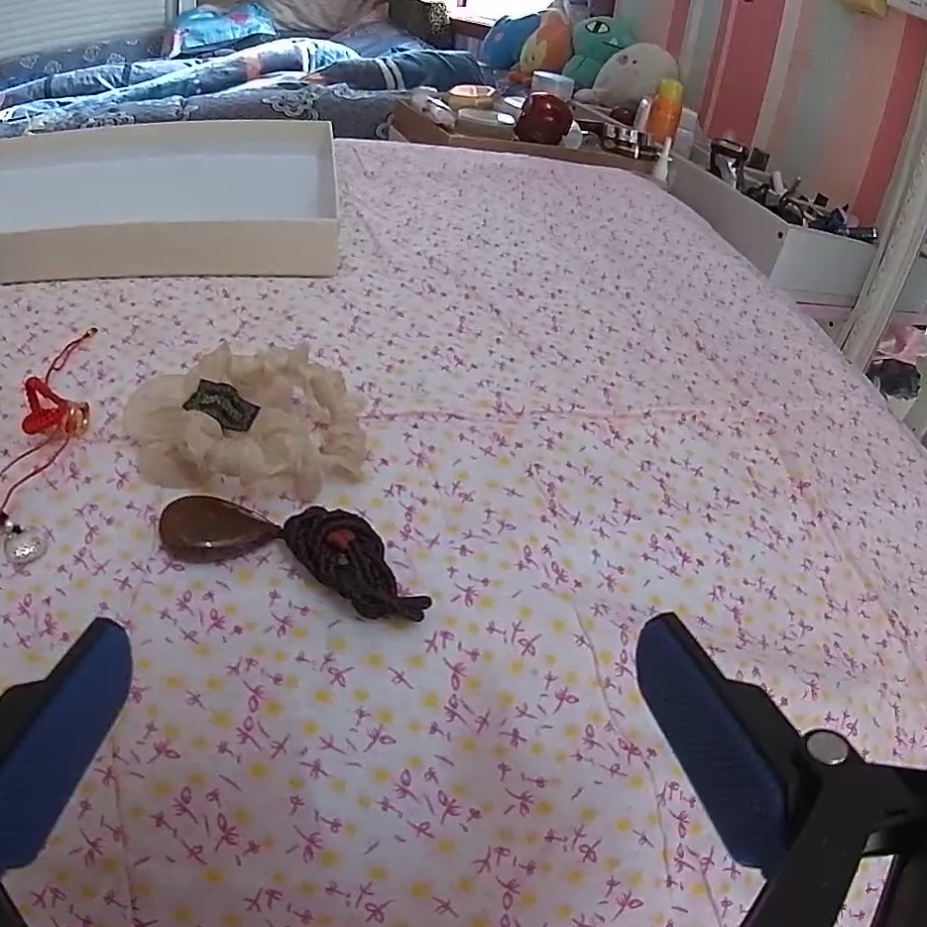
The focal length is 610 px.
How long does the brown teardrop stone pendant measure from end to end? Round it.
Around 4 cm.
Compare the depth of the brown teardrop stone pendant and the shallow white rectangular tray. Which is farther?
The shallow white rectangular tray.
